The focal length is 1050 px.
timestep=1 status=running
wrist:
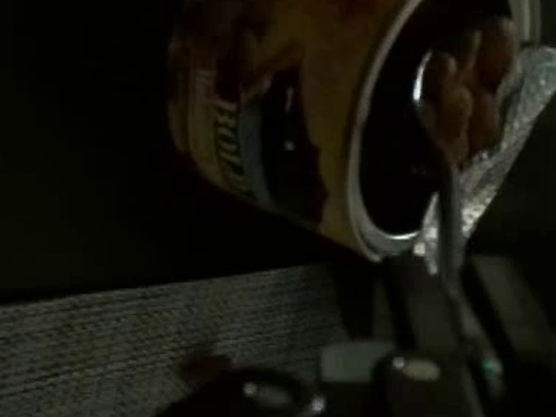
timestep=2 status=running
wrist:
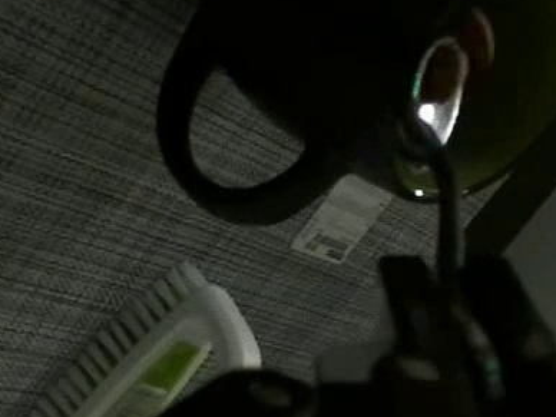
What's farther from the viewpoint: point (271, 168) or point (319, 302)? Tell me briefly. point (319, 302)
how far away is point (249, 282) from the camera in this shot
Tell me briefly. Depth: 0.472 m.
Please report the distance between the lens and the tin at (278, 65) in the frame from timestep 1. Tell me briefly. Depth: 0.235 m.
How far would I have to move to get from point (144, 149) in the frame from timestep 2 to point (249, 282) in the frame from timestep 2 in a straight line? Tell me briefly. ~0.111 m
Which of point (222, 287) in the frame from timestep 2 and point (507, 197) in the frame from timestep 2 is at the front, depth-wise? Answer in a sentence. Point (222, 287) in the frame from timestep 2 is closer to the camera.
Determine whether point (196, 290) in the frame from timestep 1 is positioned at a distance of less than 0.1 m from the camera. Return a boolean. false
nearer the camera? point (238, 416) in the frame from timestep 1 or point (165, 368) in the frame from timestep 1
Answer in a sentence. Point (238, 416) in the frame from timestep 1 is closer to the camera.
